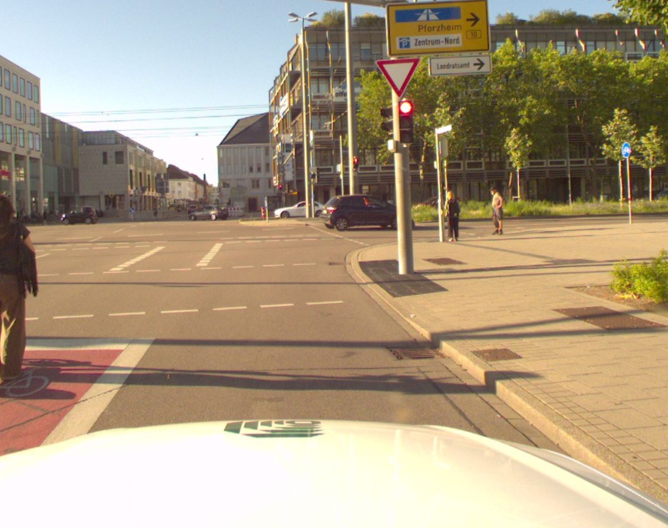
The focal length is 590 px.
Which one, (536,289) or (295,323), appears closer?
(295,323)

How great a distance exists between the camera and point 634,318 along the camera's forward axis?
690 cm

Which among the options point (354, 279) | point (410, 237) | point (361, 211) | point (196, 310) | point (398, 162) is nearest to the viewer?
point (196, 310)

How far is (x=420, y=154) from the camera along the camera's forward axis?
244 ft

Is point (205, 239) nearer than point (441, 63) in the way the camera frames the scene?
No

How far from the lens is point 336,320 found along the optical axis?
7.42 m

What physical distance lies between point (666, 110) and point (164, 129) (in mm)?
50973

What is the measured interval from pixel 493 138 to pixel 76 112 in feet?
136

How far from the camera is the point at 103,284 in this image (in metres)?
10.5

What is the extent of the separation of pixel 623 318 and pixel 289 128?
210 ft

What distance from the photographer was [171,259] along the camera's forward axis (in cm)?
1479

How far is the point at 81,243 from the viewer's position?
2074cm

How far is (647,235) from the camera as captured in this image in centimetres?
1814

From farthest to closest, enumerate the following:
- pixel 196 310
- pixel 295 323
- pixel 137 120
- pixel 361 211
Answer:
pixel 137 120, pixel 361 211, pixel 196 310, pixel 295 323

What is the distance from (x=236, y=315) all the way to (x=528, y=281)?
484 cm

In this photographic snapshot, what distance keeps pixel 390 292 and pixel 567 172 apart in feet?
222

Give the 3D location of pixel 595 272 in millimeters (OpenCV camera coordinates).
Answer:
(4272, 95, 10451)

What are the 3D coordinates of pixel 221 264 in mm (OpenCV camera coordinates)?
(-2638, -3, 13531)

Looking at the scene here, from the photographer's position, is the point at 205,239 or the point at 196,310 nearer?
the point at 196,310

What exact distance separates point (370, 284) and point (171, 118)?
1120 inches

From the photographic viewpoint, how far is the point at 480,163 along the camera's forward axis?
69880 millimetres

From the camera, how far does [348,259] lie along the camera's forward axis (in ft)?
47.1

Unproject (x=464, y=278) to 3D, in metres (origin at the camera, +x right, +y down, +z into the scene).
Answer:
(2.20, 0.20, 10.63)
